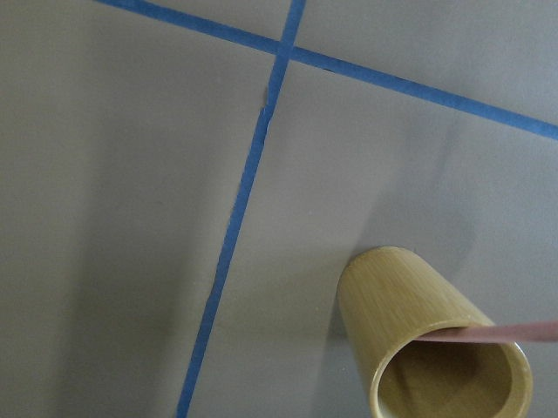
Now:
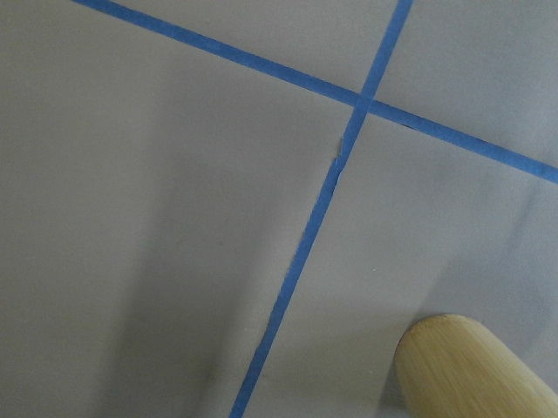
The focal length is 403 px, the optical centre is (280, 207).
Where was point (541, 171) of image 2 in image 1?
[457, 104]
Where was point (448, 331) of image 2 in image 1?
[380, 260]
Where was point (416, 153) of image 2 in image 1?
[339, 96]
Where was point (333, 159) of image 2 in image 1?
[260, 109]
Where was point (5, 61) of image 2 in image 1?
out of view
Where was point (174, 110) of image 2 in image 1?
[96, 72]
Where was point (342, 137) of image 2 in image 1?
[267, 86]
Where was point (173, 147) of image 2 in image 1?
[100, 111]
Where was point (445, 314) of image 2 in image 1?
[379, 247]
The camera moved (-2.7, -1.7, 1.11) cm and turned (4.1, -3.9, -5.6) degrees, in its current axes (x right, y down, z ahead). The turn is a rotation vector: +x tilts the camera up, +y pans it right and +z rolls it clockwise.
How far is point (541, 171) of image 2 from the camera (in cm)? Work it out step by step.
Same point in image 1: (457, 104)
Lens distortion: small
With the camera's turn undone = (457, 104) rotated by (-4.1, 3.9, 5.6) degrees = (496, 151)
Parallax in x = 496 - 541 = -45 px
Pixels from centre = 496 - 280 = 216 px
Depth = (focal length * move right - pixels from centre * move ahead) / parallax = (403 * (-2.7) - 216 * 1.11) / (-45) = (-1088.1 - 239.76) / (-45) = -1327.86 / (-45) = 29.5 cm
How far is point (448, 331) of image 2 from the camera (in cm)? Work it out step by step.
Same point in image 1: (380, 260)
Lens distortion: small
With the camera's turn undone = (380, 260) rotated by (-4.1, 3.9, 5.6) degrees = (404, 302)
Parallax in x = 404 - 448 = -44 px
Pixels from centre = 404 - 280 = 124 px
Depth = (focal length * move right - pixels from centre * move ahead) / parallax = (403 * (-2.7) - 124 * 1.11) / (-44) = (-1088.1 - 137.64) / (-44) = -1225.74 / (-44) = 27.9 cm
